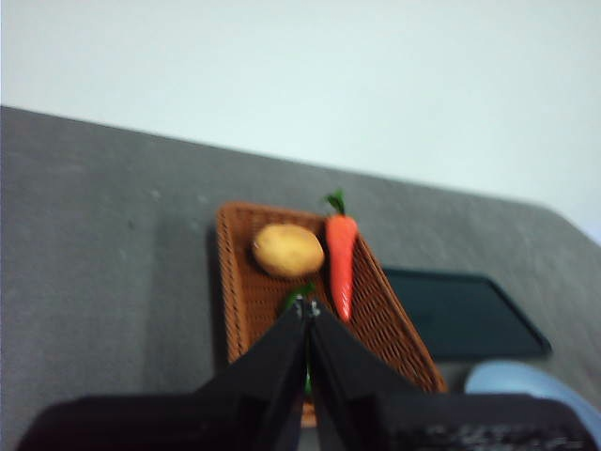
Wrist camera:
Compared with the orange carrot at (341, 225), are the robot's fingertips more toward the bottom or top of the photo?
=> The robot's fingertips are nearer the bottom of the photo than the orange carrot at (341, 225).
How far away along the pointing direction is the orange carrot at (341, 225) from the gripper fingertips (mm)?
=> 383 mm along the approach axis.
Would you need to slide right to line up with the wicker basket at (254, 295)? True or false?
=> False
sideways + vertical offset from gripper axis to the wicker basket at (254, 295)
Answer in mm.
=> Go 60 mm left and 166 mm down.
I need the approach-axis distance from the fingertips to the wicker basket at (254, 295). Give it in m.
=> Around 0.302 m forward.
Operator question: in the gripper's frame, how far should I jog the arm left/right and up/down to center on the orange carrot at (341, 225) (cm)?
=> It's 4.2 cm right and 11.4 cm down in the gripper's frame.
